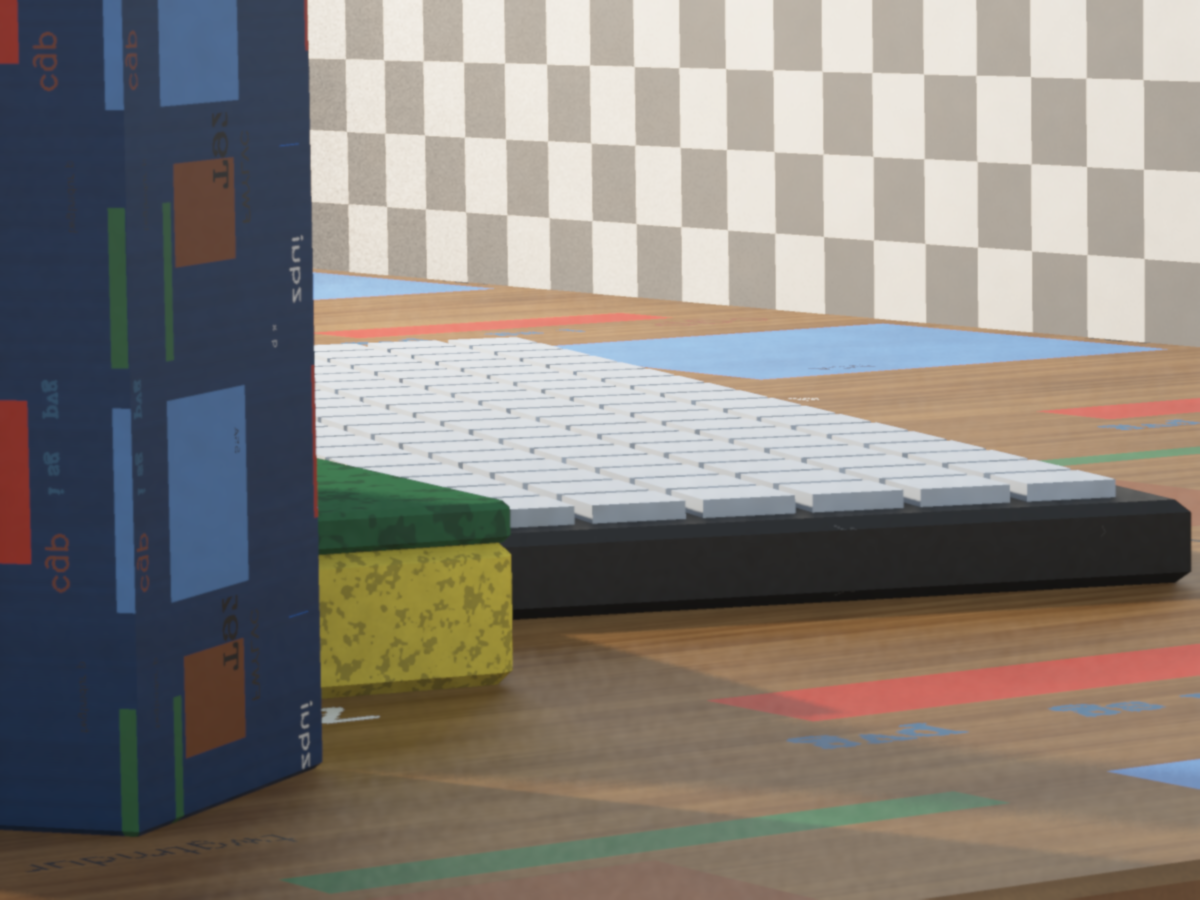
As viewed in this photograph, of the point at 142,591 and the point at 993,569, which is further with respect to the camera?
the point at 993,569

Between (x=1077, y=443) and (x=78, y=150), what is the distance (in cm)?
50.5

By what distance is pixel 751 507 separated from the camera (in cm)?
87.0

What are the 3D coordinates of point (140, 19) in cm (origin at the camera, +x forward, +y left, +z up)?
(64.7, 5.6, 5.2)

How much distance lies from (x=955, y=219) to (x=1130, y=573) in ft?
1.872

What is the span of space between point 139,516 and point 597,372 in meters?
0.468

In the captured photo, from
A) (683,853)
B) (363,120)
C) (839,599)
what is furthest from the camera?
(363,120)

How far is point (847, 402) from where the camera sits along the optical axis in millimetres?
1224

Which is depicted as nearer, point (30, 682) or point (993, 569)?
point (30, 682)

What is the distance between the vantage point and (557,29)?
1.600 m

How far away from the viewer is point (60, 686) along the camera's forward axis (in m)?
0.654

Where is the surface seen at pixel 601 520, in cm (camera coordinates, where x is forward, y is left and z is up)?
(86.2, 0.0, -1.1)

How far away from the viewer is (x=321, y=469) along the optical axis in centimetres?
82.6

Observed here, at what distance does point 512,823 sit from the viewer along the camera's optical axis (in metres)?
0.659

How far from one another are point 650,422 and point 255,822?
1.169 ft

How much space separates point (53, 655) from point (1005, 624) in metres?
0.226

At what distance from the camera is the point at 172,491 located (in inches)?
25.93

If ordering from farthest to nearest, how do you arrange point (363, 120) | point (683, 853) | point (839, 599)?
point (363, 120) → point (839, 599) → point (683, 853)

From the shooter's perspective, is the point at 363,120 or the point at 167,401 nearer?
the point at 167,401

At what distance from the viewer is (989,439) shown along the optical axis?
1133 millimetres

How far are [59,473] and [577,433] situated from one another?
1.105ft

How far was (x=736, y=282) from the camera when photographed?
1.533 metres

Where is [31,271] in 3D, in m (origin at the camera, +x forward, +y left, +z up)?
(0.650, 0.069, 0.022)
